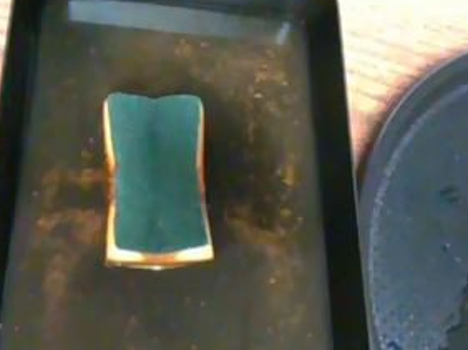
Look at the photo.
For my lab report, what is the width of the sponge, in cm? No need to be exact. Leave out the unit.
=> 5
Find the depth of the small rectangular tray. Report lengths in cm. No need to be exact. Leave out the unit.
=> 28
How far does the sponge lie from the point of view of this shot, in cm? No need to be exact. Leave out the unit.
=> 28
